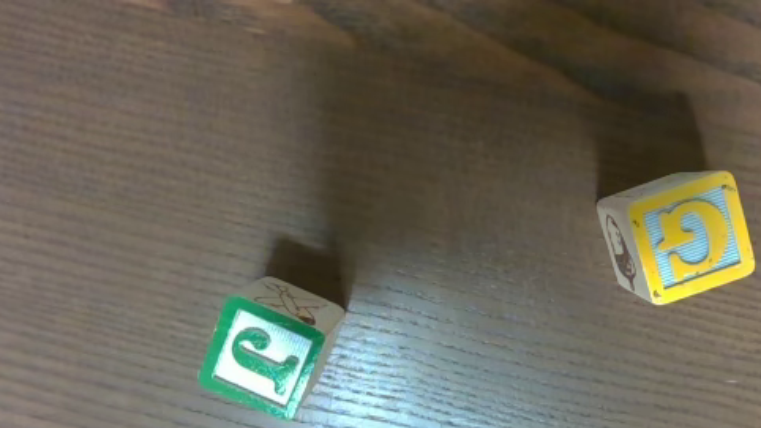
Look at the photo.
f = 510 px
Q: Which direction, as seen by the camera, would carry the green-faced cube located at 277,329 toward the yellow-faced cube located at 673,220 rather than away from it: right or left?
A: right
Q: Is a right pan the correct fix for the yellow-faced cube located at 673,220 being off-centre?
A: yes
